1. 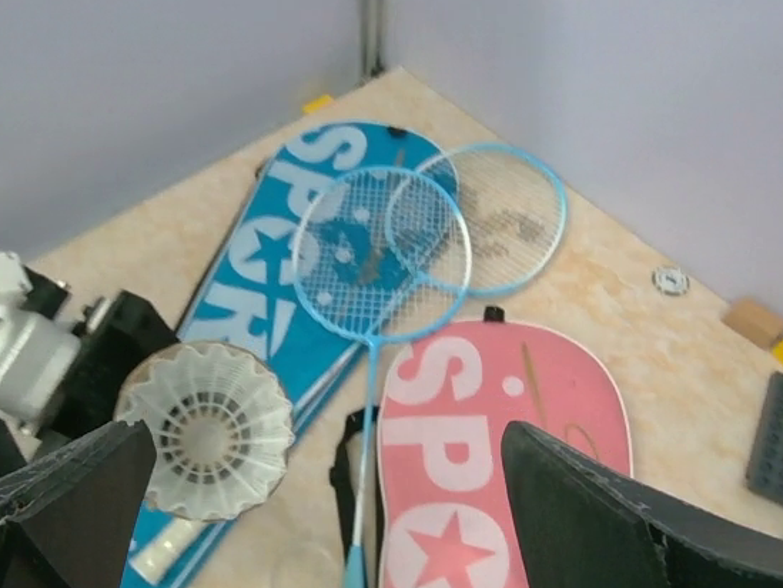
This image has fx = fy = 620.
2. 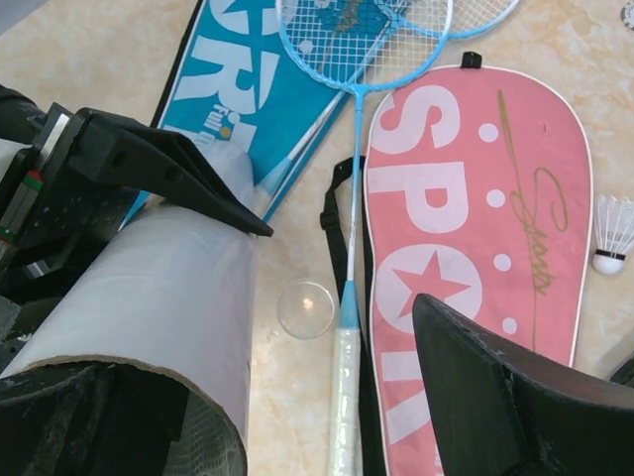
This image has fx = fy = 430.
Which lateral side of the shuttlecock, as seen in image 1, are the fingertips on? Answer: right
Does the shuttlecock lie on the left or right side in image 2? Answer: right
